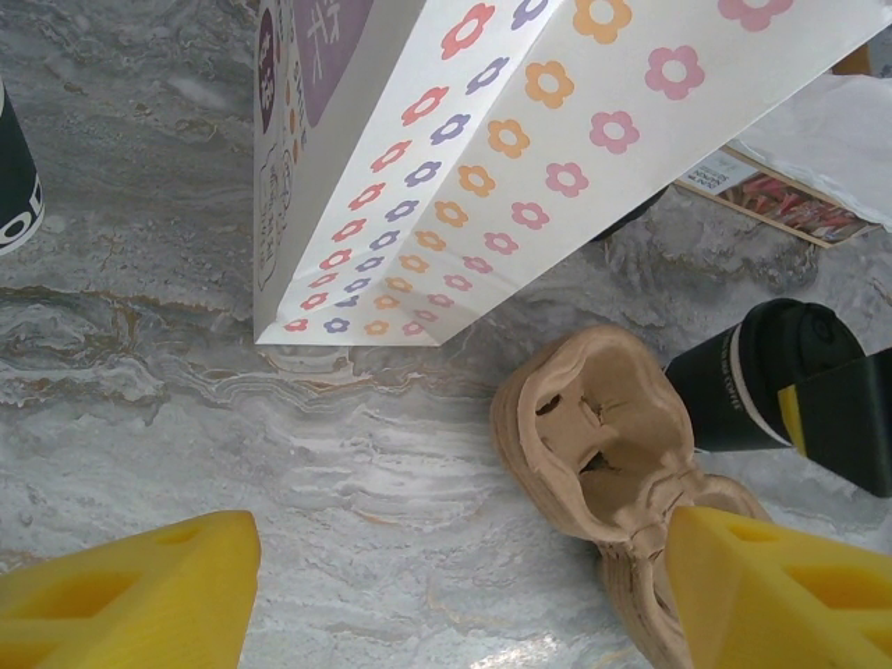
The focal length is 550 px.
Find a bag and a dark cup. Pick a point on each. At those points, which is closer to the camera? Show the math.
Bag: at (448, 145), depth ≈ 17.4 cm
Dark cup: at (729, 379), depth ≈ 30.2 cm
Compare the depths: 17.4 < 30.2
Closer to the camera: bag
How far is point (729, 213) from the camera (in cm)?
48.6
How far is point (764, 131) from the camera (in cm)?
48.6
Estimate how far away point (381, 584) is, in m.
0.299
